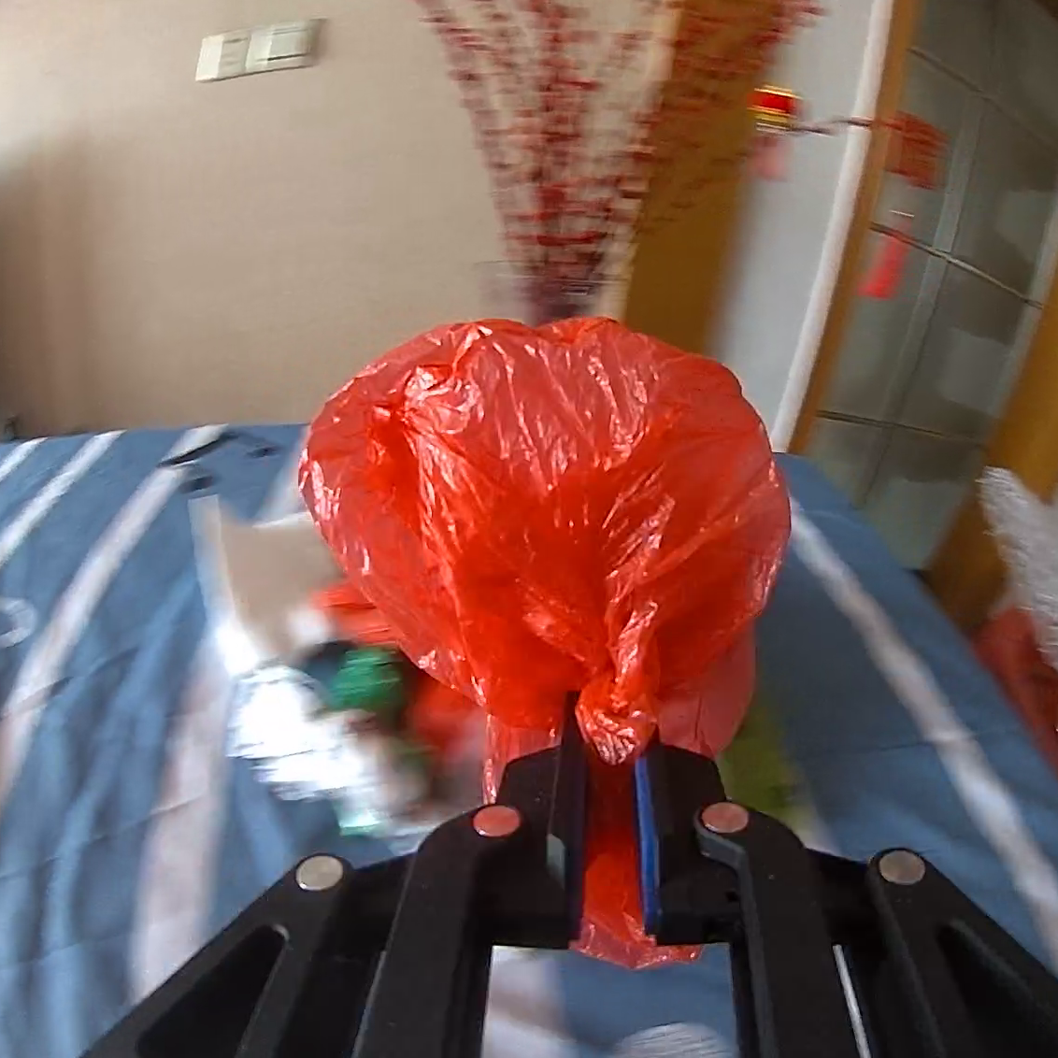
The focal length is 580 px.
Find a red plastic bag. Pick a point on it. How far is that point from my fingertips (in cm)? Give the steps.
Where the fingertips would meet: pixel (606, 718), depth ≈ 13.1 cm
Red plastic bag: pixel (557, 509), depth ≈ 10.3 cm
Forward = object depth − fingertip depth = 10.3 − 13.1 = -2.8 cm
Right of the fingertips ≈ -0.9 cm
Down from the fingertips ≈ -4.5 cm
Straight-line distance = √(forward² + right² + down²) = √((-2.8)² + (-0.9)² + (-4.5)²) = 5.4 cm
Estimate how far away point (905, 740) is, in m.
0.284
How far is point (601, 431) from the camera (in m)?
0.104
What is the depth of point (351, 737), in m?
0.184
